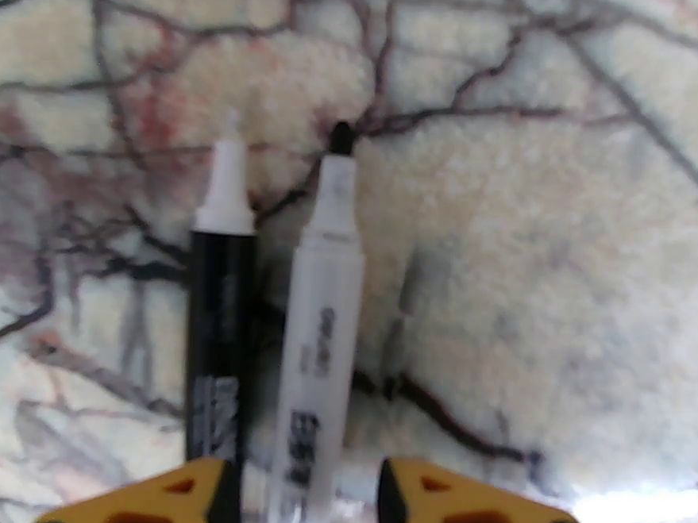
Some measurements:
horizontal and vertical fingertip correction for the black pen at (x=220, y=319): 0.012 m left; 0.015 m up
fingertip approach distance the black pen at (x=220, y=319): 0.026 m
